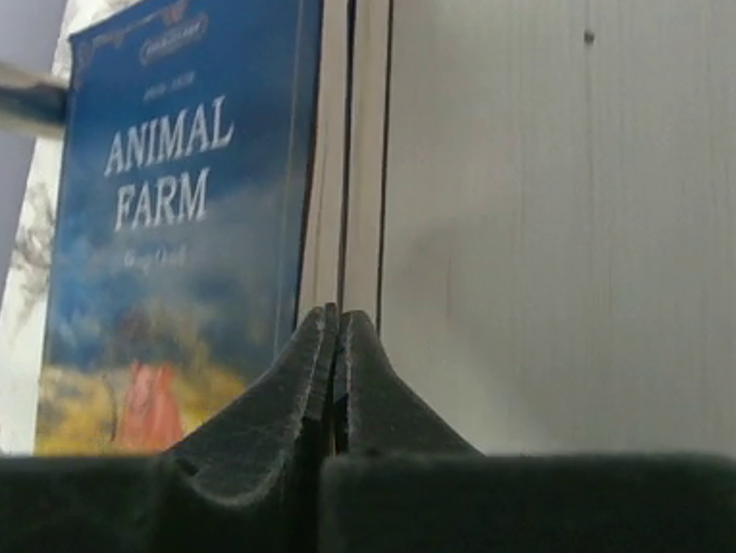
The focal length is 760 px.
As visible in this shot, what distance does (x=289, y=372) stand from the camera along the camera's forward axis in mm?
111

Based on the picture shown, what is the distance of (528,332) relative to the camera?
0.155 m

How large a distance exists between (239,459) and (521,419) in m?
0.087

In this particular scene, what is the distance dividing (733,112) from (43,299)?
1.441 feet

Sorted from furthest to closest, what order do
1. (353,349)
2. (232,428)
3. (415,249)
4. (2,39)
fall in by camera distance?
(2,39) → (415,249) → (353,349) → (232,428)

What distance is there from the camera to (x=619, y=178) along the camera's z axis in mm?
144

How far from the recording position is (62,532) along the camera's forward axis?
33mm

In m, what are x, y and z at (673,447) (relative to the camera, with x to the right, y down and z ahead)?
(0.053, 0.030, 0.133)

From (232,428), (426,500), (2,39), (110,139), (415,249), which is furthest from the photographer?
(2,39)

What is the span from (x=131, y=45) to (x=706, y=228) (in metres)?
0.188

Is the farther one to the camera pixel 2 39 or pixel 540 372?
pixel 2 39

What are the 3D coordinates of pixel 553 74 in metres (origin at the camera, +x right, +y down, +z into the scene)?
(0.039, -0.042, 0.155)

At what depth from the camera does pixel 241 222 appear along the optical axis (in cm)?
18.6

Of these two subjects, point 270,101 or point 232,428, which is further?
point 270,101

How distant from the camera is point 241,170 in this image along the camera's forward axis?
0.188 m

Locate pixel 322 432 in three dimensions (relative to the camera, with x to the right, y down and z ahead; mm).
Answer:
(-5, 18, 90)

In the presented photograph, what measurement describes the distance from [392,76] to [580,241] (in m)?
0.067

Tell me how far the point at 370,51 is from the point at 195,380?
0.094 metres

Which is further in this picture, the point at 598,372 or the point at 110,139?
the point at 110,139

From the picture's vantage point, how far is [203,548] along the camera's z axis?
4.6 centimetres

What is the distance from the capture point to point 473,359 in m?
0.163

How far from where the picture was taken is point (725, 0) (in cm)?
13.2
